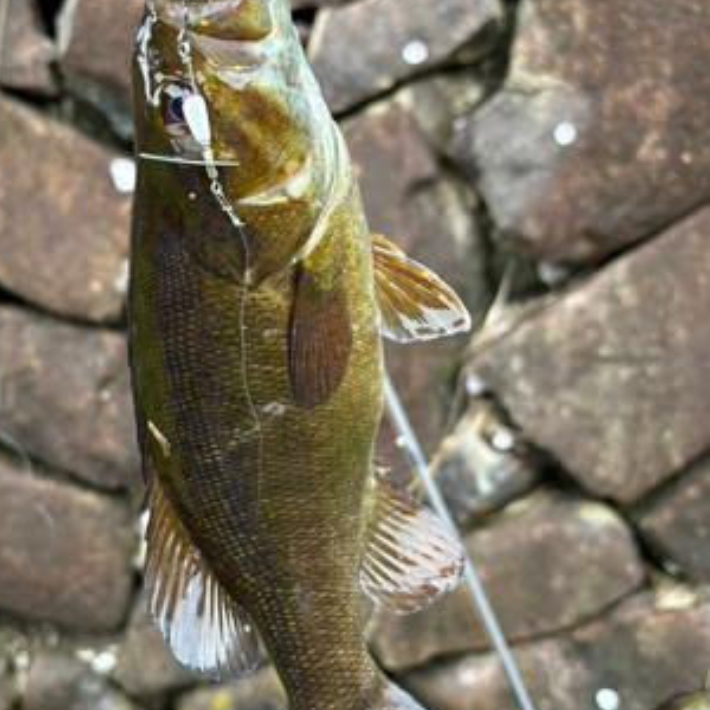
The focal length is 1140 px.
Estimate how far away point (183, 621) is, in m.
0.40
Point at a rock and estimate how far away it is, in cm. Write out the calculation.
Pixel: (521, 581)
Edge pixels: (377, 652), (628, 528)
Apparent span = sqrt((628 - 377)^2 + (652 - 528)^2) = 280 px
True span: about 15.0 cm
Distance = focal length * true span / apparent span = 1140 * 15.0 / 280 = 61.1 cm
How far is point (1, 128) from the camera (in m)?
0.60
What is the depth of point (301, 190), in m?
0.37
